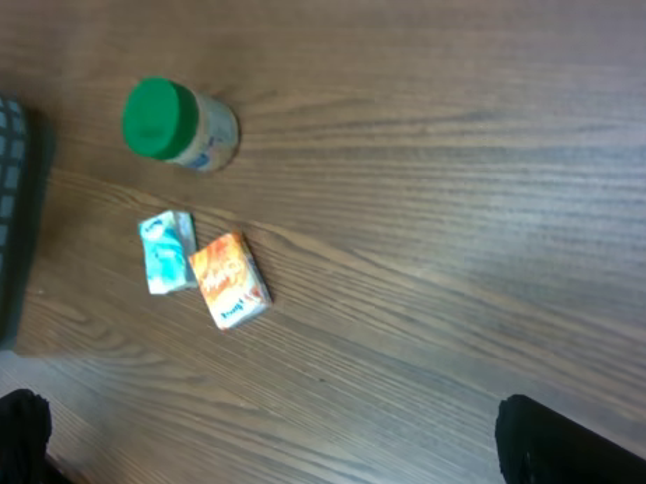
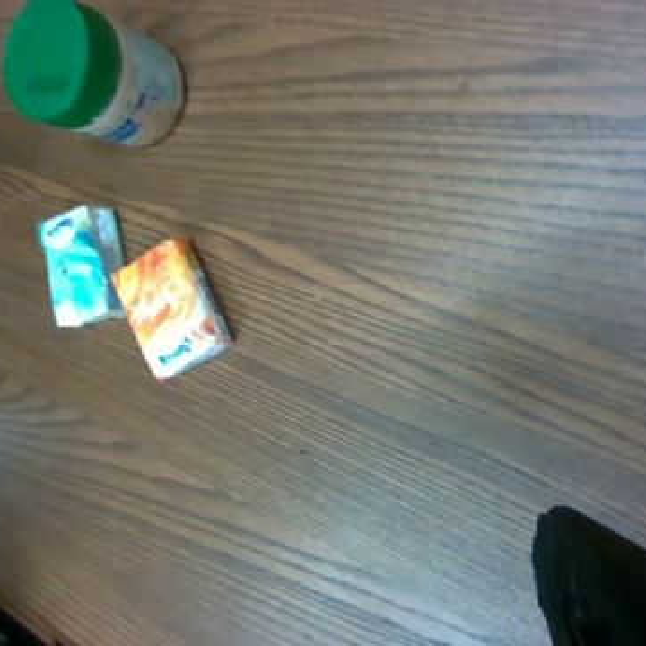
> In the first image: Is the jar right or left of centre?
Left.
